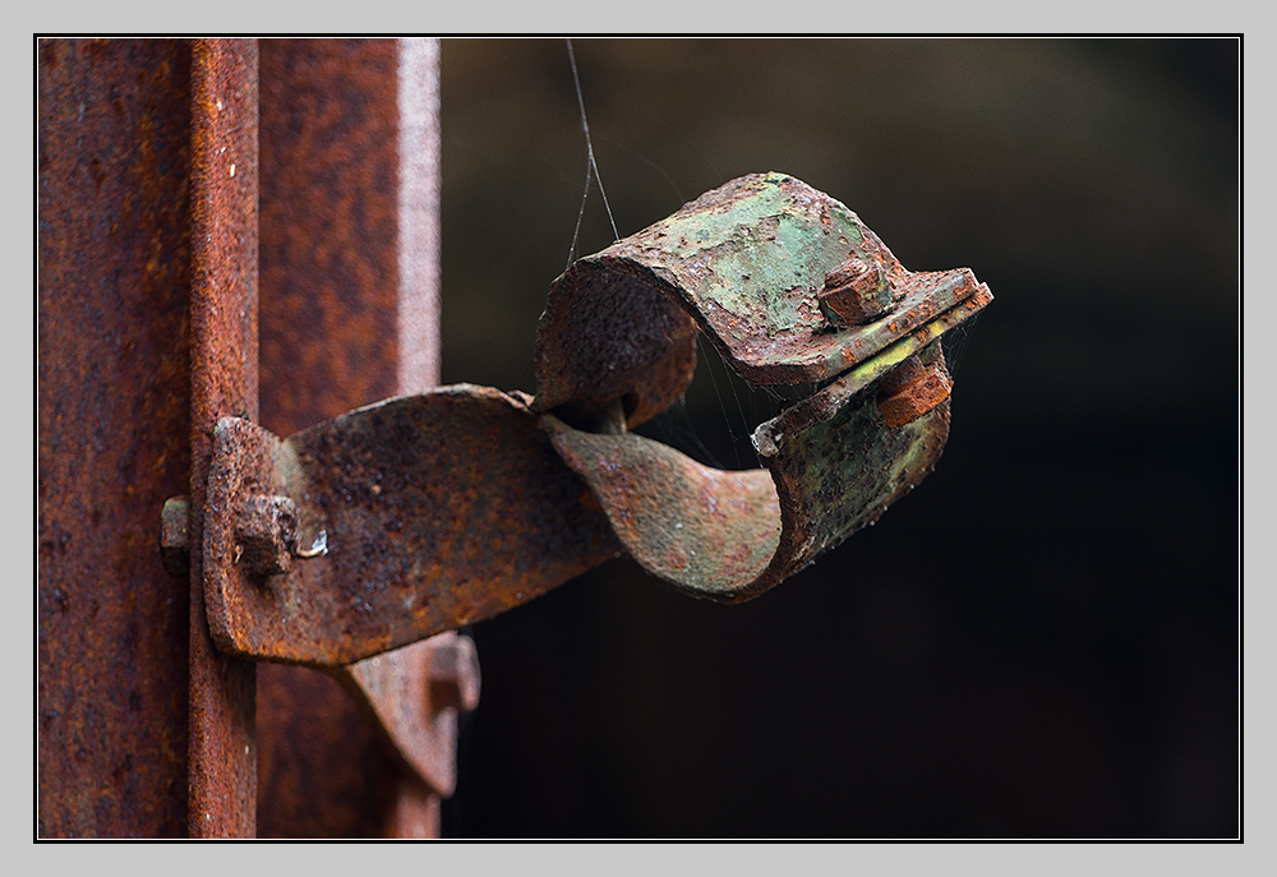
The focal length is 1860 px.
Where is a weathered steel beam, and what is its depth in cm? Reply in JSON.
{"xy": [215, 404], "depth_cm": 44.4}
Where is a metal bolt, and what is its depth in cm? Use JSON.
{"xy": [856, 292], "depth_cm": 39.8}
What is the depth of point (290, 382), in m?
0.588
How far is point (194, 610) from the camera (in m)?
0.433
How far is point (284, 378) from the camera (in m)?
0.588
